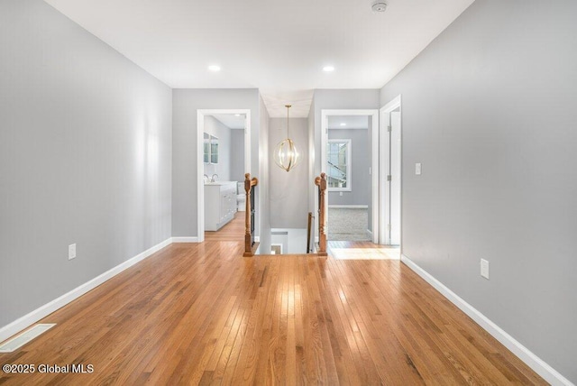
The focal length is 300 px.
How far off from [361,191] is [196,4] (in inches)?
336

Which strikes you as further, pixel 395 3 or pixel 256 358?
pixel 395 3

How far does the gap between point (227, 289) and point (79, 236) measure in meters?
1.46

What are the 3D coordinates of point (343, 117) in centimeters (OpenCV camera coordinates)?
(154, -209, 845)

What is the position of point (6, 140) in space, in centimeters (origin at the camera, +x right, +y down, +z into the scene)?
(-195, -37, 210)

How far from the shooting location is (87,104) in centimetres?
296

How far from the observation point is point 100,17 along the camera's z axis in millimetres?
2717

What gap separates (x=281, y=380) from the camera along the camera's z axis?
161 centimetres

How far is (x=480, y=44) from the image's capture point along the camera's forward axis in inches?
91.9

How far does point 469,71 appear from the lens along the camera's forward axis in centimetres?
248

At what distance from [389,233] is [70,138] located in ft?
14.4

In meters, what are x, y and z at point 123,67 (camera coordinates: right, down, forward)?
(-1.95, -1.49, 3.60)

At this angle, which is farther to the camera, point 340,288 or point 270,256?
point 270,256

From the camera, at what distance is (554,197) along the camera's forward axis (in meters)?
1.65

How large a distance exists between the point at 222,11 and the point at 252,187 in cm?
249

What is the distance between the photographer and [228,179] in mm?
9547

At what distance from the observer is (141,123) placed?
4.05 meters

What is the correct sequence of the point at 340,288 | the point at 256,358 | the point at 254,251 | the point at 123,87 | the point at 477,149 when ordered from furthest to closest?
1. the point at 254,251
2. the point at 123,87
3. the point at 340,288
4. the point at 477,149
5. the point at 256,358

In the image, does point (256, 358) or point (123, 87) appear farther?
point (123, 87)

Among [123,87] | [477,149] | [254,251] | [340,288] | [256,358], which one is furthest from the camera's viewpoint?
[254,251]

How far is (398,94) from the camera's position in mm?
4117

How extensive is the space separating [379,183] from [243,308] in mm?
3273

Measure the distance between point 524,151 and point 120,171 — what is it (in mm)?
3797
